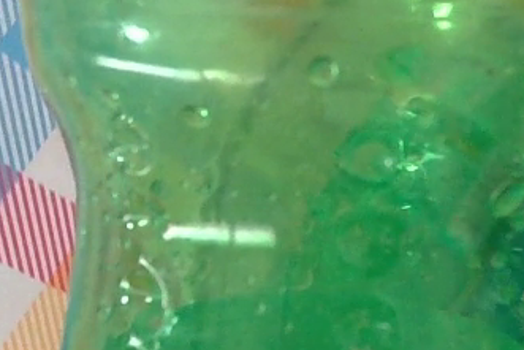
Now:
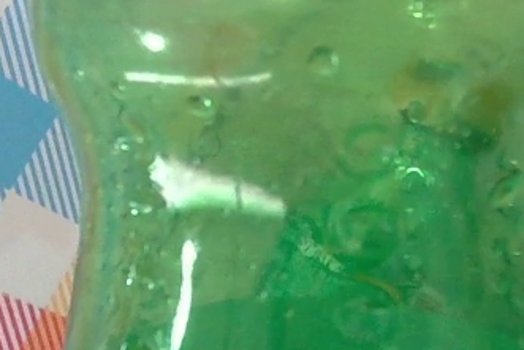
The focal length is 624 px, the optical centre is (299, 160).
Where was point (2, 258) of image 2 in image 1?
[62, 163]
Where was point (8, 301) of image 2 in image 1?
[64, 203]
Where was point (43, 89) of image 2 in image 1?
hidden
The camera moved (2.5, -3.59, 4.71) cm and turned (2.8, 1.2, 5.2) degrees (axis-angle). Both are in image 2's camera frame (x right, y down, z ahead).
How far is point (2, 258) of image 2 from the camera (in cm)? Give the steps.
Match in image 1: (62, 163)
Lens distortion: small
Without the rotation = (62, 163) rotated by (-2.8, -1.2, -5.2) degrees = (49, 216)
Disparity in x = 49 - 2 = 47 px
Pixels from centre = 49 - 299 = -250 px
Depth = (focal length × move right - pixels from centre × move ahead) / disparity = (624 × 2.5 - (-250) × 4.71) / 47 = (1560 - (-1177.5)) / 47 = 2737.5 / 47 = 58.2 cm
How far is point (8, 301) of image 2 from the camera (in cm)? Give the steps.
Match in image 1: (64, 203)
Lens distortion: small
Without the rotation = (64, 203) rotated by (-2.8, -1.2, -5.2) degrees = (54, 256)
Disparity in x = 54 - 8 = 46 px
Pixels from centre = 54 - 299 = -245 px
Depth = (focal length × move right - pixels from centre × move ahead) / disparity = (624 × 2.5 - (-245) × 4.71) / 46 = (1560 - (-1153.95)) / 46 = 2713.95 / 46 = 59.0 cm
